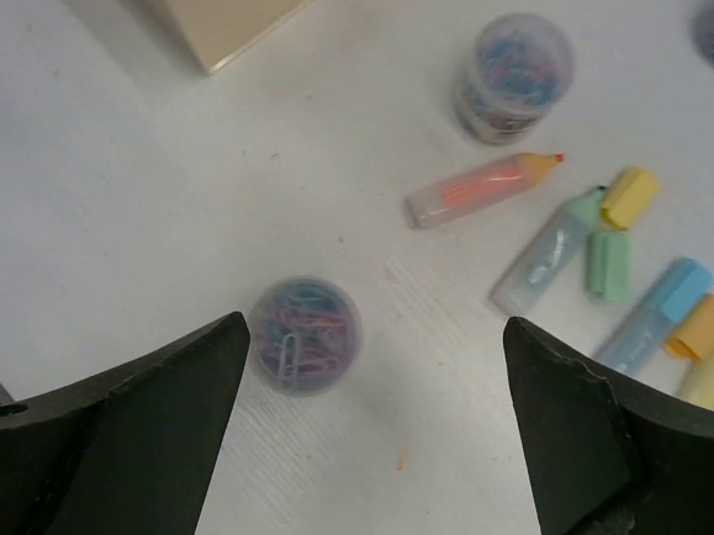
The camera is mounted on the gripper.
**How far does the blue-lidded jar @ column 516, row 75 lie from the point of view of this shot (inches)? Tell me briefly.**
The camera is separated from the blue-lidded jar @ column 516, row 75 by 10.6in.

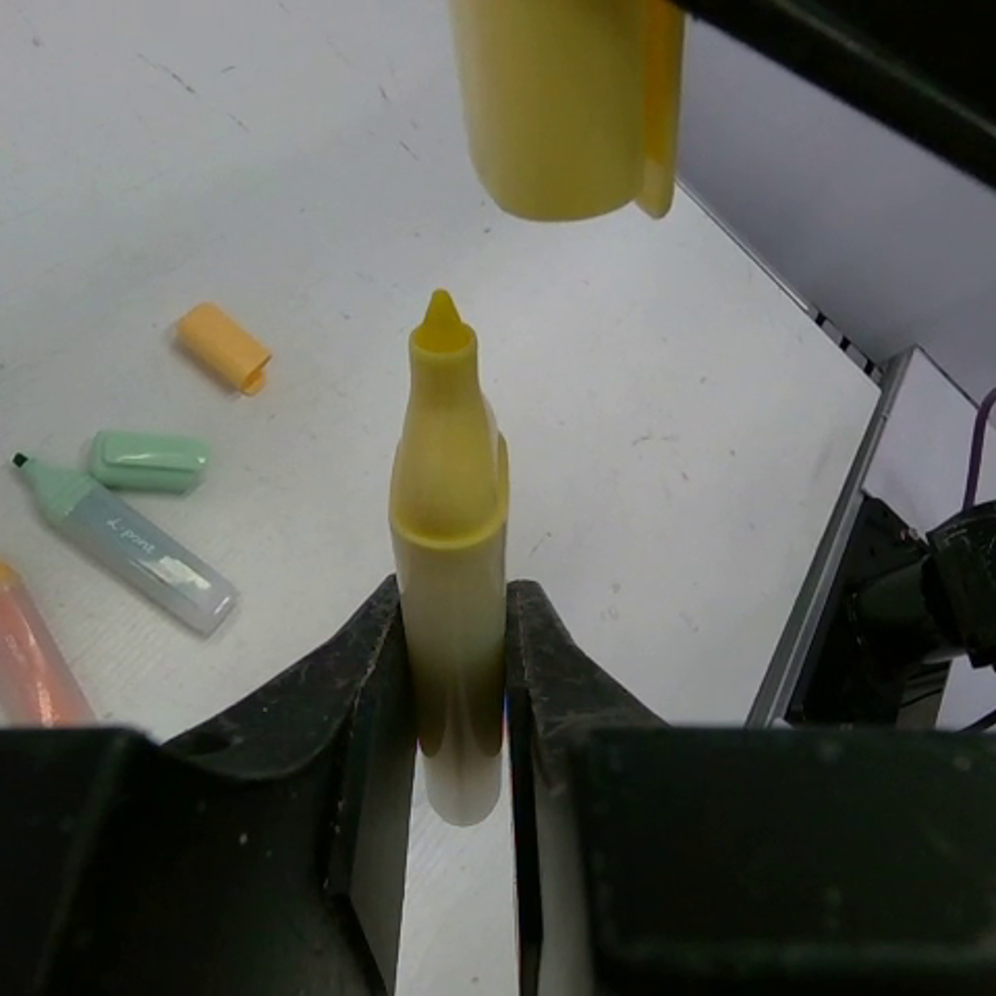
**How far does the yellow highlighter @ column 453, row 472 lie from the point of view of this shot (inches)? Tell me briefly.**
The camera is separated from the yellow highlighter @ column 453, row 472 by 3.6in.

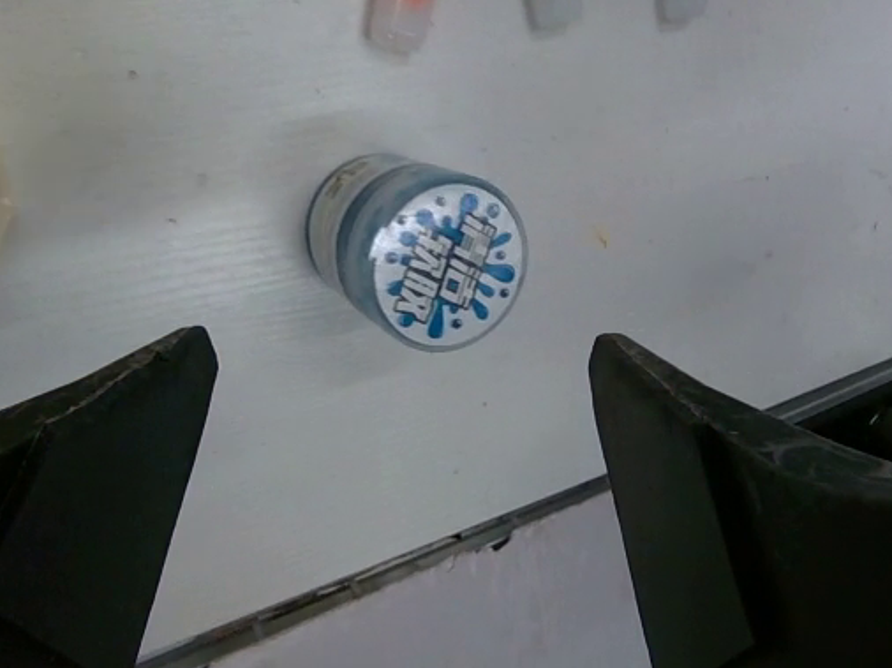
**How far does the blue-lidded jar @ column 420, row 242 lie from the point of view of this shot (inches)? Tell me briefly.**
The camera is separated from the blue-lidded jar @ column 420, row 242 by 9.2in.

